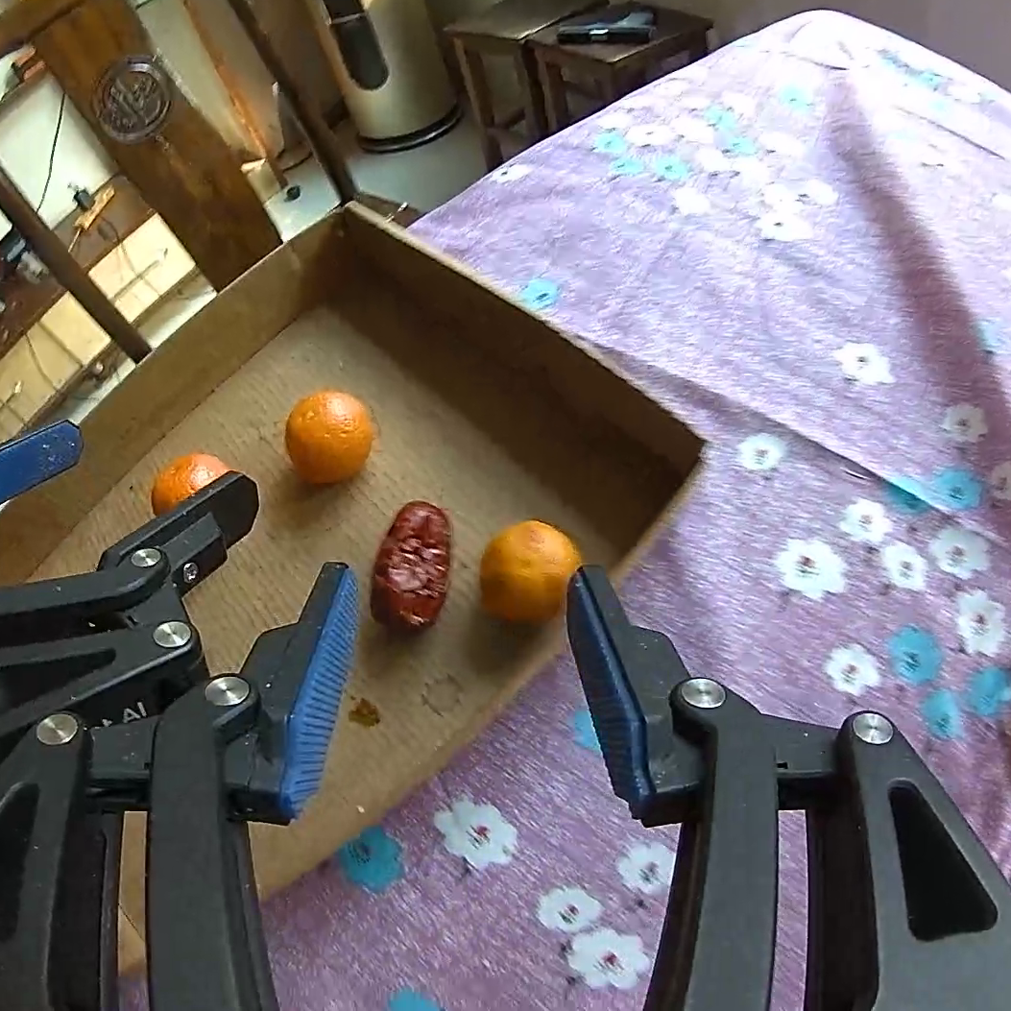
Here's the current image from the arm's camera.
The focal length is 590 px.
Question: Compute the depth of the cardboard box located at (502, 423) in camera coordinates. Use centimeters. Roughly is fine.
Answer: About 23 cm.

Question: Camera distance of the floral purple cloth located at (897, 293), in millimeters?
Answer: The camera is 225 mm from the floral purple cloth located at (897, 293).

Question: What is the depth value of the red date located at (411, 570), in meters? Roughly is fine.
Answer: Estimated at 0.19 m.

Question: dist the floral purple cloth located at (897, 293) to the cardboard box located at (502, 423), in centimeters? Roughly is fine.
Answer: I get 21 cm.

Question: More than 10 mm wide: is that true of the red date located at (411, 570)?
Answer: Yes

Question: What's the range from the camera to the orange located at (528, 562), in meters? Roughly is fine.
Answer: That's 0.18 m.

